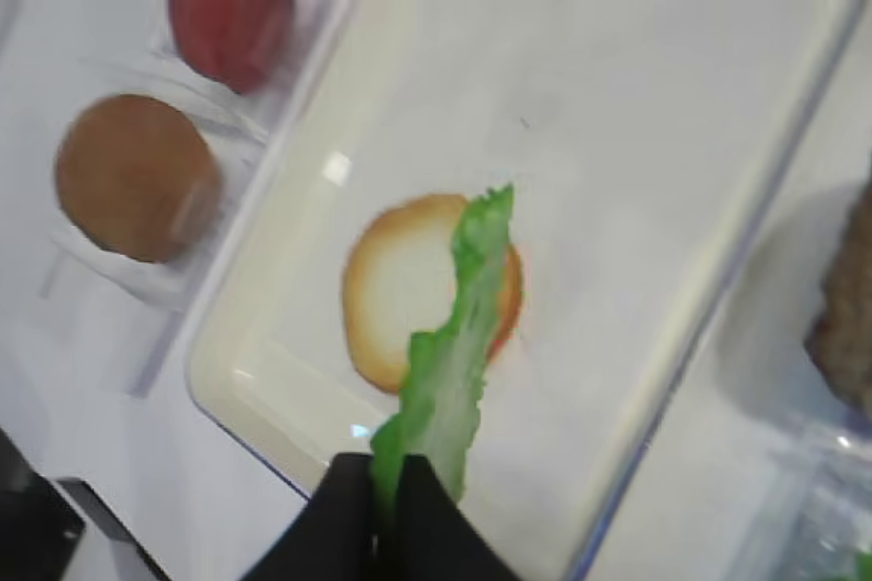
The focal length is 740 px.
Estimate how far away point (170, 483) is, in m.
0.445
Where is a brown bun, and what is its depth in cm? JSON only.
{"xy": [138, 175], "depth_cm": 43.4}
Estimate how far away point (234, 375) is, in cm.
43.0
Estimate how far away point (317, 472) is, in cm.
37.3
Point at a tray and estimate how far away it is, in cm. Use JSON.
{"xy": [637, 120], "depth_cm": 31.7}
